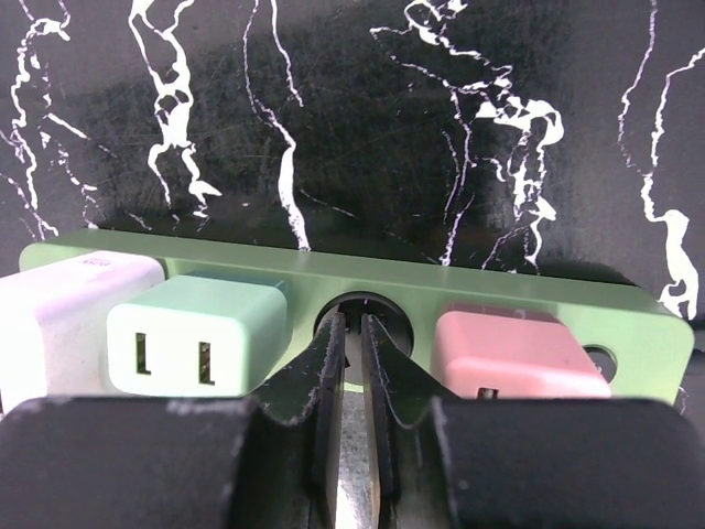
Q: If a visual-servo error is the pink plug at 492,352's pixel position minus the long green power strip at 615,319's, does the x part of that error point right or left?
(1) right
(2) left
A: (2) left
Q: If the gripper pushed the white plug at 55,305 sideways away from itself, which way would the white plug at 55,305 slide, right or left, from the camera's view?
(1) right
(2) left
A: (2) left
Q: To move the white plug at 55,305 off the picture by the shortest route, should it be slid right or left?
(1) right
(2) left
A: (2) left
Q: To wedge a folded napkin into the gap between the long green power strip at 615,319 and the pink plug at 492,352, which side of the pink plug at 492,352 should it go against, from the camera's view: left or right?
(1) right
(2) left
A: (1) right
